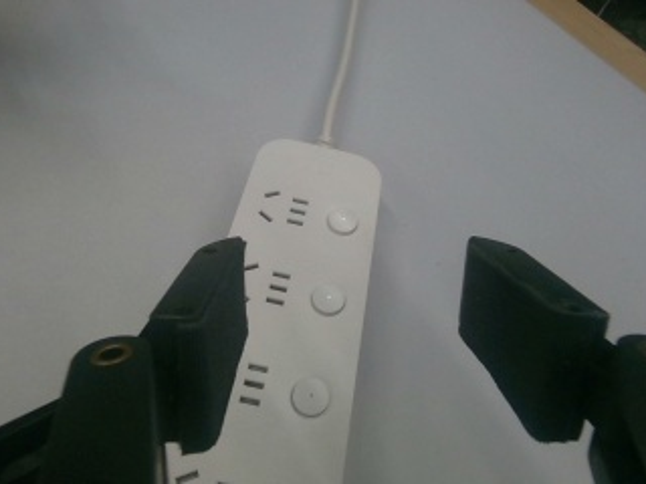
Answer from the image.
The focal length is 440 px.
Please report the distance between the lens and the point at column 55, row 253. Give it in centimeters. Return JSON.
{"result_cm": 21.4}
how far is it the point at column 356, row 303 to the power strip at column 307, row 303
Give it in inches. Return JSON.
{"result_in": 0.8}
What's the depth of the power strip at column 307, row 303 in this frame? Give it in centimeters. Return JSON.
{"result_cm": 18.9}
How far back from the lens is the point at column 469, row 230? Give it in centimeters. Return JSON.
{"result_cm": 26.7}
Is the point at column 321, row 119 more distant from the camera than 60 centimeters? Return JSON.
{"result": false}
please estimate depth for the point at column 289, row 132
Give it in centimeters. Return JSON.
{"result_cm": 28.6}
